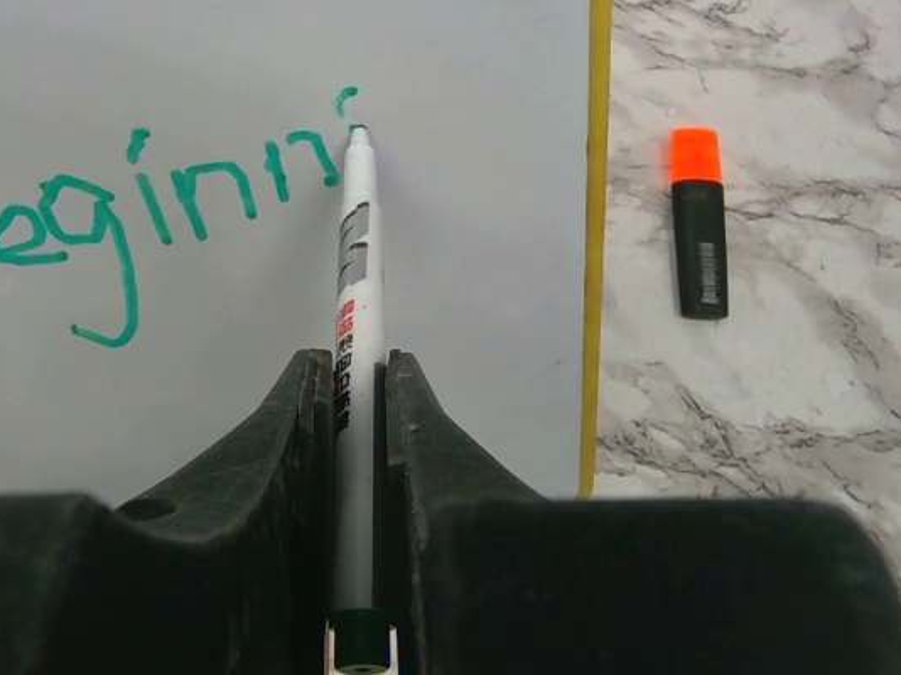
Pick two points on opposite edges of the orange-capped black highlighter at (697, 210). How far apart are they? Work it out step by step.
Physical size ~ 10.9 cm
Endpoints: (692, 125), (704, 320)
Size in the image = sqrt((704 - 692)**2 + (320 - 125)**2) = 195 px
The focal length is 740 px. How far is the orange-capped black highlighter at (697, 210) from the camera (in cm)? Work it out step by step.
Depth = focal length * physical size / size in the image = 740 * 10.9 / 195 = 41.4 cm
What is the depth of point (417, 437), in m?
0.096
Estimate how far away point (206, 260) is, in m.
0.204
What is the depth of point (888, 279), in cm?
39.7
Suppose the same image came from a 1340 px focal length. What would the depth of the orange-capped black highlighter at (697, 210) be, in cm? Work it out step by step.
Depth = focal length * physical size / size in the image = 1340 * 10.9 / 195 = 74.9 cm
